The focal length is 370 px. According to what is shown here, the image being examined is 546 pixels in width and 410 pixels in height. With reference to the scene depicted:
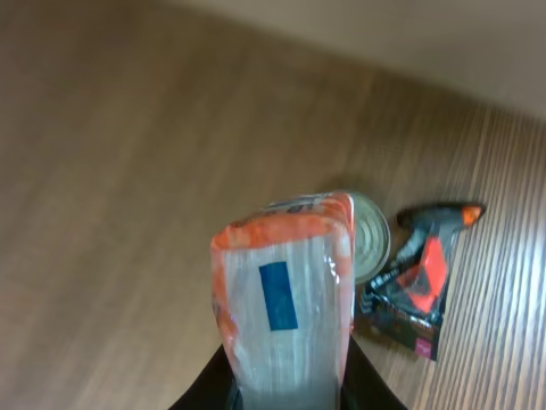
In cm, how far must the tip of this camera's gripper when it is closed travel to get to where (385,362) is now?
23.2

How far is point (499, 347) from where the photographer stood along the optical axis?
0.29 m

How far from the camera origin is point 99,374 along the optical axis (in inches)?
11.65

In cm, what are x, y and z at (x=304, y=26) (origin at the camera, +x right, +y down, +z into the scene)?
(3.1, -17.7, 36.3)

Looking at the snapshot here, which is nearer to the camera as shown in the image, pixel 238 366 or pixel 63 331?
pixel 238 366

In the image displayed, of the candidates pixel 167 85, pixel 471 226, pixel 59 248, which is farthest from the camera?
pixel 167 85

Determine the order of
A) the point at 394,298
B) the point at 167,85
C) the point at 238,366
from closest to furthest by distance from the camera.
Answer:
1. the point at 238,366
2. the point at 394,298
3. the point at 167,85

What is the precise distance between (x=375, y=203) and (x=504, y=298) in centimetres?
13.3

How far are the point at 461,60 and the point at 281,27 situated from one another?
0.18 metres

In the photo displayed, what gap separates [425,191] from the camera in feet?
1.06

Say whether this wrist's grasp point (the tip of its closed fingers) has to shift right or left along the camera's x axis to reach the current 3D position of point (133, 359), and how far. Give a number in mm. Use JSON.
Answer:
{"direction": "left", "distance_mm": 115}

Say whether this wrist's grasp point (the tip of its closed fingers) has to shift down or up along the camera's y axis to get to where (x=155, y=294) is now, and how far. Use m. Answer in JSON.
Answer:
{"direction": "down", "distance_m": 0.039}

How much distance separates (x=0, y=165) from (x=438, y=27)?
40.8 cm

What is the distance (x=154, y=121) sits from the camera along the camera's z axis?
0.35 metres

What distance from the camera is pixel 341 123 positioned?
0.34 m

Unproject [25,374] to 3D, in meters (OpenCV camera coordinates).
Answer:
(-0.194, 0.133, 0.298)

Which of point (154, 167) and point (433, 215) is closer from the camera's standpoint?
point (433, 215)

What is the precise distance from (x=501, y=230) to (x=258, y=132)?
233 millimetres

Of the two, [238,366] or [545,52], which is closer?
[238,366]

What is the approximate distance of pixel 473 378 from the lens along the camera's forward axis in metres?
0.28

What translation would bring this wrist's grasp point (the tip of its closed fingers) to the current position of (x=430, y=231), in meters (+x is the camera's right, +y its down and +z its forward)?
(0.121, -0.013, 0.192)

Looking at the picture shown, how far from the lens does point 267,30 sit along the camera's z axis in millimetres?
370

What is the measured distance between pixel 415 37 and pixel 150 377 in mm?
370

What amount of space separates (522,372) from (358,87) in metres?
0.28

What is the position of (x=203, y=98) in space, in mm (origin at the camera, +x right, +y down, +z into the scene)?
(-66, -101, 353)

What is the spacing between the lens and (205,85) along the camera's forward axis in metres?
0.36

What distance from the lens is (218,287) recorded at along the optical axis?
0.236 feet
